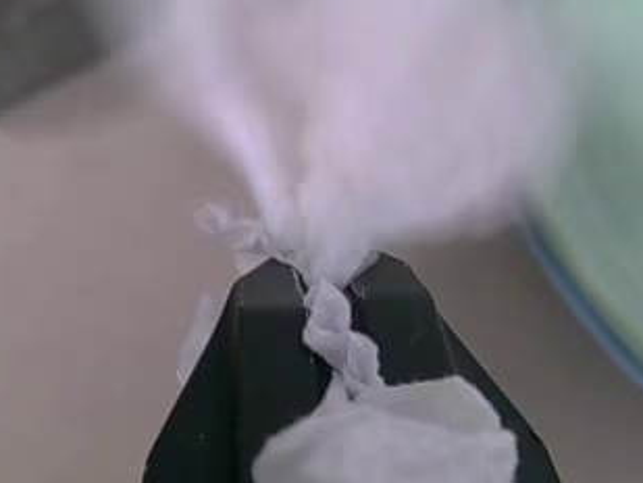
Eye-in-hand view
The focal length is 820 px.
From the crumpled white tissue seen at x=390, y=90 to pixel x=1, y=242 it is 10 cm.
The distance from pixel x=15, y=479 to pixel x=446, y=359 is 10 cm.
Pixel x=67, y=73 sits 17 cm from the camera.
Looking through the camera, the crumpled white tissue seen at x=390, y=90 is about 10 cm away.
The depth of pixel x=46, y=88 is 17 cm.
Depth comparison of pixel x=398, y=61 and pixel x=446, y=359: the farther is pixel x=398, y=61.
